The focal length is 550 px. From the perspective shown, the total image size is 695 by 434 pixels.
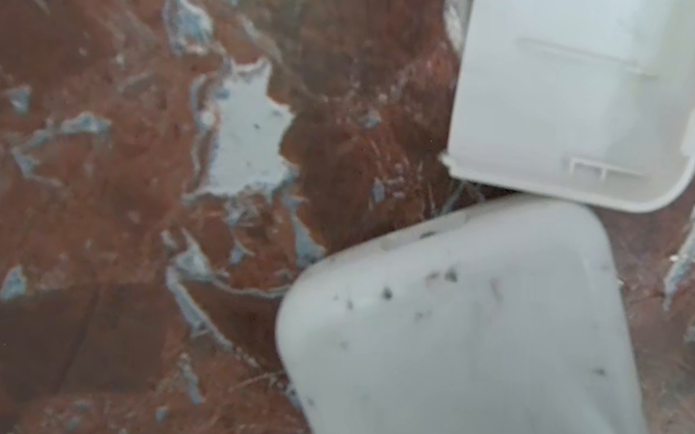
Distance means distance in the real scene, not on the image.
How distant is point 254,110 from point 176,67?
13mm

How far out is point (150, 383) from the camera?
0.109 m

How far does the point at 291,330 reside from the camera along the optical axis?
0.086m

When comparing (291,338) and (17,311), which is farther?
(17,311)

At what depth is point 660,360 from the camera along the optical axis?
0.098 metres

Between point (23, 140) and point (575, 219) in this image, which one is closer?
point (575, 219)

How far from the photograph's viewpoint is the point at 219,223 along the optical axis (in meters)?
0.099

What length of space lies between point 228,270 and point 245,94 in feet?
0.094

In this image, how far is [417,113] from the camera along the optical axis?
91mm

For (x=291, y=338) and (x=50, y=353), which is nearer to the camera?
(x=291, y=338)

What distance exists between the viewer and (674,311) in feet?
0.312

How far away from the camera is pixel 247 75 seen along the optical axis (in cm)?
9.3

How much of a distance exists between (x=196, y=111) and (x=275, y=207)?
1.9 cm

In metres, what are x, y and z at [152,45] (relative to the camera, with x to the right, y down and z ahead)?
(-0.029, -0.024, 0.093)

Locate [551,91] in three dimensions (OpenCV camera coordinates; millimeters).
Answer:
(33, -19, 85)

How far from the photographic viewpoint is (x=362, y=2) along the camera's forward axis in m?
0.088

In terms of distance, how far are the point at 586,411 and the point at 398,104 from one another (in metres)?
0.055

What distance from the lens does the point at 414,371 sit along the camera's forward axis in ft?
0.273

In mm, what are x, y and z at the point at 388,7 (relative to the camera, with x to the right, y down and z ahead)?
(7, -30, 88)

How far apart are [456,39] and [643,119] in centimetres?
3.3
